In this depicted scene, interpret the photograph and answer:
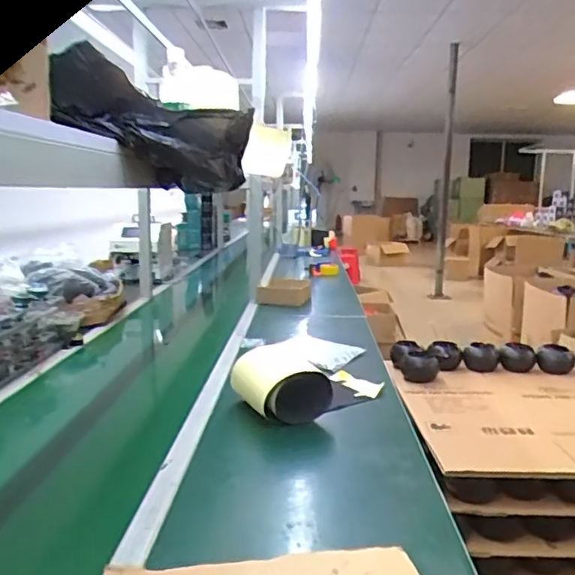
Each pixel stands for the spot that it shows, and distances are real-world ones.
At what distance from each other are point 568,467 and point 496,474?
7.18 inches

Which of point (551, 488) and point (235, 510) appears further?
point (551, 488)

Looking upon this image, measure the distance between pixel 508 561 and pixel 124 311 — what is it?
4.540 ft

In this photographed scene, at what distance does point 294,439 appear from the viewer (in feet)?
3.388

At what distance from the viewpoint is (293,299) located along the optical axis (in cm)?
208.6

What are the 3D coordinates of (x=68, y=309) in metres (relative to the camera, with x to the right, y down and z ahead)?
(-0.632, 0.064, 1.629)

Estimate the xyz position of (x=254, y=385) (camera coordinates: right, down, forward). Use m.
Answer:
(-0.063, 0.184, 1.062)

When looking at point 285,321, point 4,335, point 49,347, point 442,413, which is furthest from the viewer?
point 285,321

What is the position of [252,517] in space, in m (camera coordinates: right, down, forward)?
(-0.050, 0.330, 0.810)

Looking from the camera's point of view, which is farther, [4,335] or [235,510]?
[4,335]

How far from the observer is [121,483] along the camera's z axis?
1479mm

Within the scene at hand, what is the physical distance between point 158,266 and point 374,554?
2089mm

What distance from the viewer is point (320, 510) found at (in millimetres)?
791

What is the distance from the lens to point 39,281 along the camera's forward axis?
5.635 feet

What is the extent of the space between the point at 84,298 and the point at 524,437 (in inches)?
52.11

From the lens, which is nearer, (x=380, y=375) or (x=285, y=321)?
(x=380, y=375)

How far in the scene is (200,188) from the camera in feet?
2.459

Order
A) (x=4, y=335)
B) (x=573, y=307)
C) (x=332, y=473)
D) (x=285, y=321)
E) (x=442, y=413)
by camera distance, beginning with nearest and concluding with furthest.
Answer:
(x=332, y=473) < (x=4, y=335) < (x=442, y=413) < (x=285, y=321) < (x=573, y=307)

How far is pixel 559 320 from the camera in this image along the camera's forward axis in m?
2.550

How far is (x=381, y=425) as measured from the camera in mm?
1080

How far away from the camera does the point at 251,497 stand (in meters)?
0.845

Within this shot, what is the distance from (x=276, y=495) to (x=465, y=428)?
2.946ft

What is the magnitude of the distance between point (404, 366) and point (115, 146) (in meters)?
1.523
